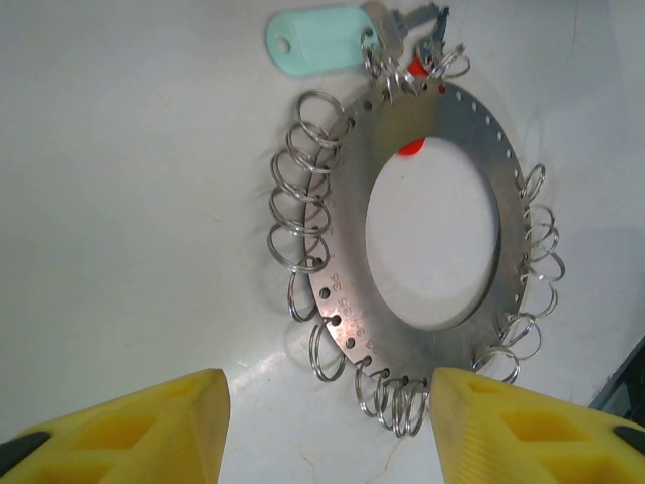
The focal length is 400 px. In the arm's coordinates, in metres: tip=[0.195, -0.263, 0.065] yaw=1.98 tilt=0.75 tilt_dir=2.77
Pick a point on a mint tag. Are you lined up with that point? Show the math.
Mint tag: pixel (312, 40)
Going straight down, the gripper lands at: (251, 352)
Gap right in the image: about 0.022 m
Gap up in the image: about 0.114 m
Image right, in the arm's axes = (cos(yaw), sin(yaw)) = (cos(1.98), sin(1.98)) = (-0.398, 0.917)
Image up, in the arm's axes = (-sin(yaw), cos(yaw)) = (-0.917, -0.398)
Move = gap right * image right + gap up * image up = 0.022 * (-0.398, 0.917) + 0.114 * (-0.917, -0.398) = (-0.113, -0.025) m
Goal = tip + move = (0.195, -0.263) + (-0.113, -0.025) = (0.082, -0.288) m
Distance to move = sqrt((-0.113)^2 + (-0.025)^2) = 0.116 m
Lined up (within 0.02 m)? 0.116 >= 0.02, so no
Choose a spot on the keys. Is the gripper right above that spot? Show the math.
Keys: pixel (389, 33)
Going straight down, the gripper lands at: (251, 352)
Gap right in the image: about 0.059 m
Gap up in the image: about 0.127 m
Image right, in the arm's axes = (cos(yaw), sin(yaw)) = (cos(1.98), sin(1.98)) = (-0.398, 0.917)
Image up, in the arm's axes = (-sin(yaw), cos(yaw)) = (-0.917, -0.398)
Move = gap right * image right + gap up * image up = 0.059 * (-0.398, 0.917) + 0.127 * (-0.917, -0.398) = (-0.140, 0.004) m
Goal = tip + move = (0.195, -0.263) + (-0.140, 0.004) = (0.055, -0.259) m
Distance to move = sqrt((-0.140)^2 + 0.004^2) = 0.140 m
Lined up (within 0.02 m)? 0.140 >= 0.02, so no
